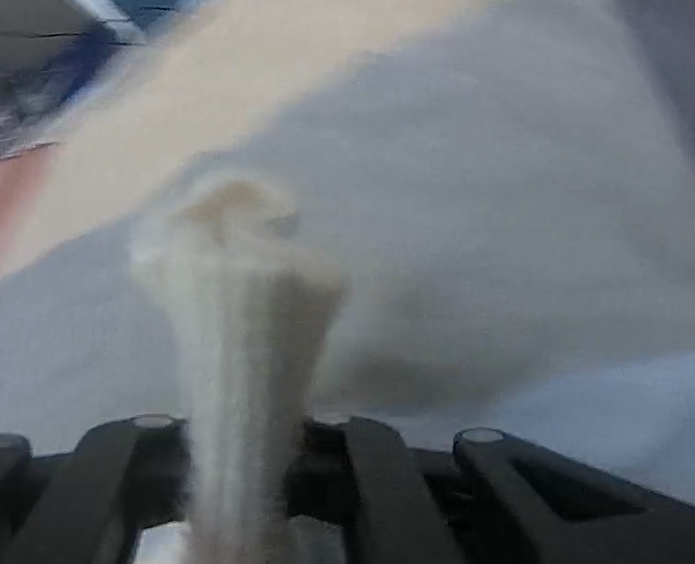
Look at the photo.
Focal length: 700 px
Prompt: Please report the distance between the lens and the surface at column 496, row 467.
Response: Approx. 87 mm.

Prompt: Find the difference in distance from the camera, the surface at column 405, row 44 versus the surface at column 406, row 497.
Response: Approx. 197 mm.

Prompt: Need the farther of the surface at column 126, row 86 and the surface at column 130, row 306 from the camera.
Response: The surface at column 126, row 86.

